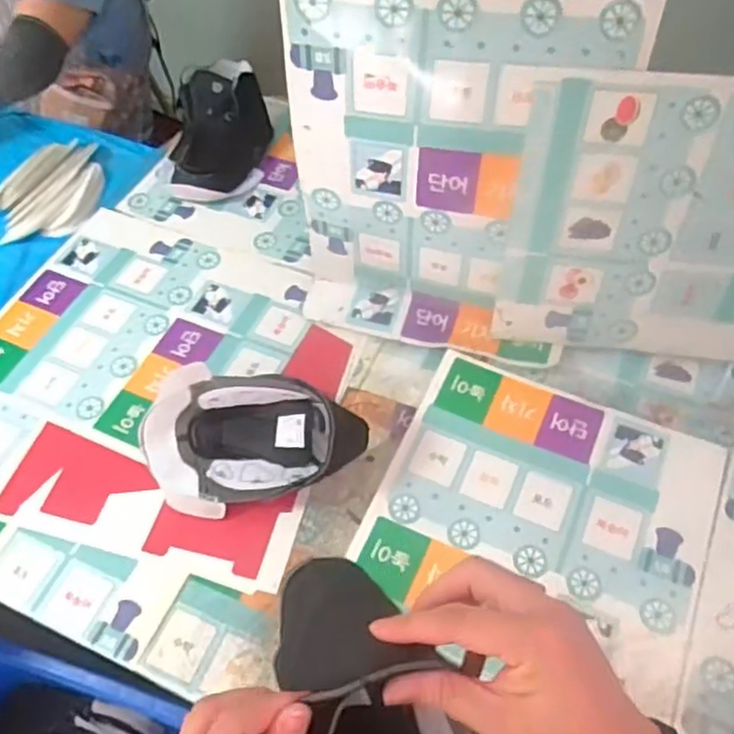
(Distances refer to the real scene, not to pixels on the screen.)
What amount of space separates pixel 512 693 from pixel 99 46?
160.2cm

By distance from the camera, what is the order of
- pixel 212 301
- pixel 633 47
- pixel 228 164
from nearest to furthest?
pixel 633 47 < pixel 212 301 < pixel 228 164

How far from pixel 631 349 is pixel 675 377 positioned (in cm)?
7.7

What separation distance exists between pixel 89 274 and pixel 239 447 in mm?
450

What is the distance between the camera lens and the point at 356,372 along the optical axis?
1.027m

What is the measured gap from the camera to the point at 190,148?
1.206 metres

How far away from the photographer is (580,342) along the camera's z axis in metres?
1.002

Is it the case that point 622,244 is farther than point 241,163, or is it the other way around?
point 241,163

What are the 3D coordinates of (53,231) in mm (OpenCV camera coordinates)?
(-550, -239, 1231)

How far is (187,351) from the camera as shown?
106.3cm

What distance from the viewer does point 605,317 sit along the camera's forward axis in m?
0.966

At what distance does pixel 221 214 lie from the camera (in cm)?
122.9

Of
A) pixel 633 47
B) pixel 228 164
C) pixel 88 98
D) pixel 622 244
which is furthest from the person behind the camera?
pixel 88 98

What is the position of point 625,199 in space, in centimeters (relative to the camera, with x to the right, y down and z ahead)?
(30.6, -19.8, 82.9)

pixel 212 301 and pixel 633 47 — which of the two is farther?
pixel 212 301

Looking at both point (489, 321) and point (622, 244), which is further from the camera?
point (489, 321)

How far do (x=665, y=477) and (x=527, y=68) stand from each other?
52.4cm

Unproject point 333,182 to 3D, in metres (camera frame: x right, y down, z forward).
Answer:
(-0.044, -0.239, 0.906)

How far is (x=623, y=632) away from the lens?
793 mm

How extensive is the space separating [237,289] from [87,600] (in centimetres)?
51.0

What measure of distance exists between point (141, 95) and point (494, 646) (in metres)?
1.651

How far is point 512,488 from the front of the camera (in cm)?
89.6

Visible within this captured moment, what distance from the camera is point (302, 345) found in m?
1.054
